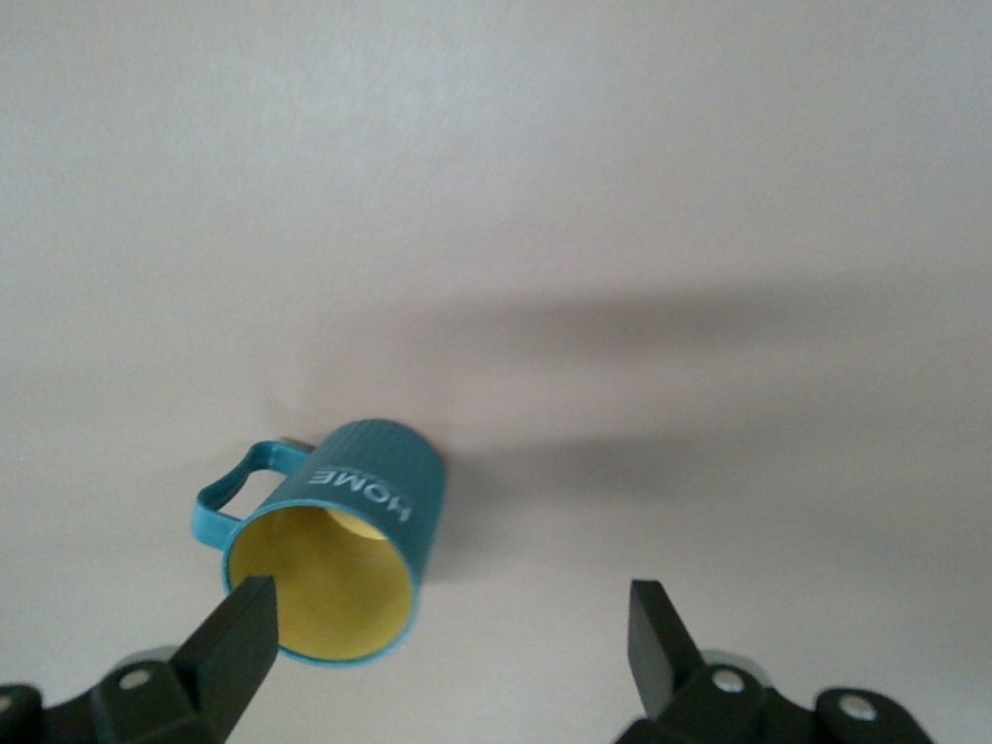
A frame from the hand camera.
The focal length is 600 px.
(1) If you want to line up with the cup @ (349, 549), is it a left or a right move? Tell me briefly.
Solution: It's left for the cup @ (349, 549).
(2) how far ahead along the gripper direction is the cup @ (349, 549)
Report lengths in inches. Tell me briefly.
Solution: 5.9in ahead.
